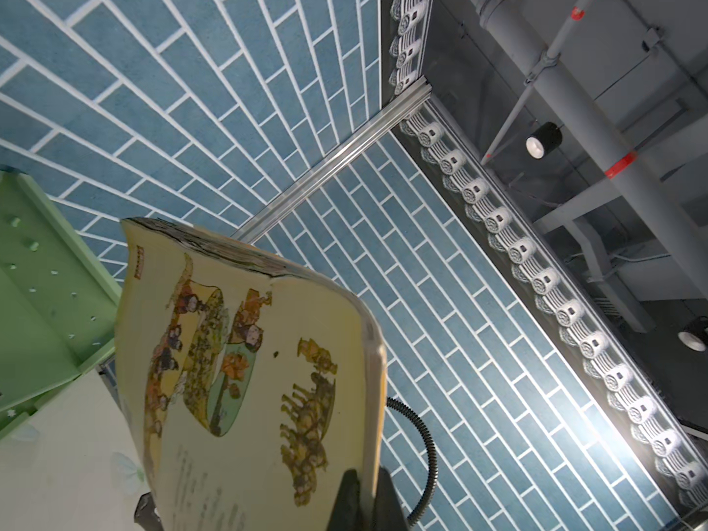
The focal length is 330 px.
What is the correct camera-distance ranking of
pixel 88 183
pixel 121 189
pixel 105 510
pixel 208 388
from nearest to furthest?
pixel 208 388, pixel 88 183, pixel 121 189, pixel 105 510

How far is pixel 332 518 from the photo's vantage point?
0.226 ft

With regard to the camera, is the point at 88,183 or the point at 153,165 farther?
the point at 153,165

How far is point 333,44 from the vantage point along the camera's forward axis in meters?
0.511

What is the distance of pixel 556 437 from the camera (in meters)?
0.666

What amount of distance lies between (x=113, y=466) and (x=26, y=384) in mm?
425

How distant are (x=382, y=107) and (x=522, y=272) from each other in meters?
0.464

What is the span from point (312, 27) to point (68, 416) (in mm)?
747

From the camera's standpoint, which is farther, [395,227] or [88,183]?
[395,227]

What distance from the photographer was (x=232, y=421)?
11.7 centimetres

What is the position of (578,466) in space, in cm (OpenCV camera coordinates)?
(47.7, 39.7, 65.5)

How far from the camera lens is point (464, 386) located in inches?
27.49

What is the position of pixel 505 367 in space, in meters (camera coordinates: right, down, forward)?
(0.330, 0.210, 0.693)

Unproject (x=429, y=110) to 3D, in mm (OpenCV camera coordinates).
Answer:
(177, -334, 781)

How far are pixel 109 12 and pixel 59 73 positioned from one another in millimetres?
72

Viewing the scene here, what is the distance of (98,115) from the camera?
38.1 cm

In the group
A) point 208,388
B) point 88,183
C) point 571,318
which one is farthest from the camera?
point 571,318

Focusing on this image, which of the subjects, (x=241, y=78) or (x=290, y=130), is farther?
(x=290, y=130)

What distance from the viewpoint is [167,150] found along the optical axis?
1.563 ft

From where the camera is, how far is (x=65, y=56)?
322 millimetres

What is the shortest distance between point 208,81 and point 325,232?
391mm

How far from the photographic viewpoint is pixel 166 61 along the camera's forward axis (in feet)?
1.248

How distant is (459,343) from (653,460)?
1.510 feet
